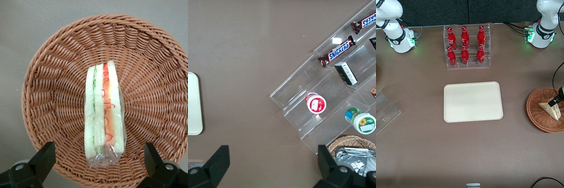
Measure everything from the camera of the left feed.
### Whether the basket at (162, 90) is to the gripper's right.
Yes.

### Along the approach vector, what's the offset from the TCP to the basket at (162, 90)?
12.3 centimetres.

